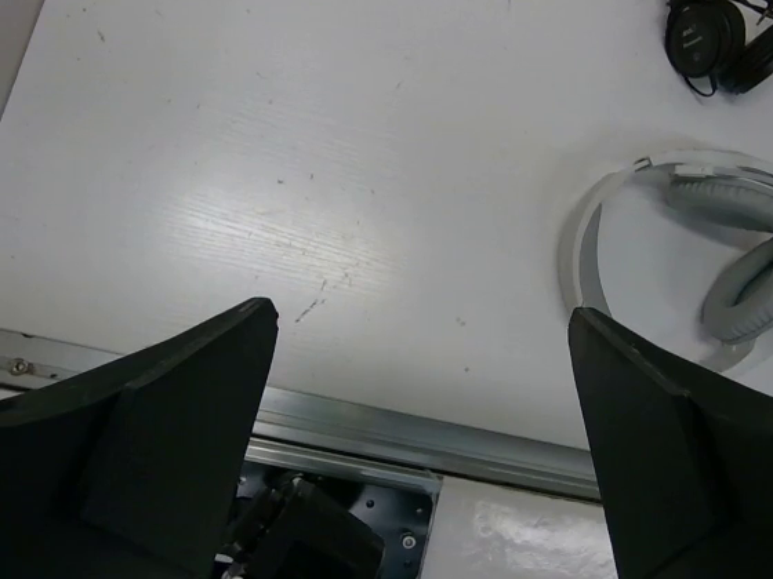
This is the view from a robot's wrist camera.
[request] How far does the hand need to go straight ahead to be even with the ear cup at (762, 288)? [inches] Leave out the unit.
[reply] 6.9
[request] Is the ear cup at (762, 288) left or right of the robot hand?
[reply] right
